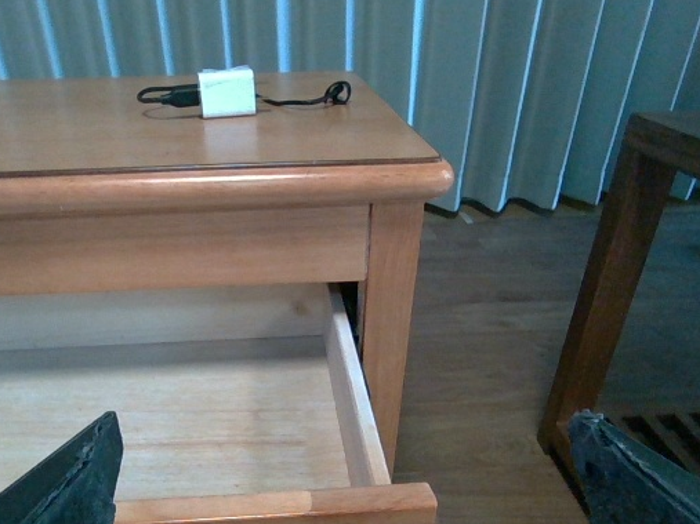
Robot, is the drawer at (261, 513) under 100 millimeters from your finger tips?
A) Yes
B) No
B) No
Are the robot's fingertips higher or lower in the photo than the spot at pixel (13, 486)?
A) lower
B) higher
B) higher
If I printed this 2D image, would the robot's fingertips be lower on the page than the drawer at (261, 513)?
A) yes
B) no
B) no
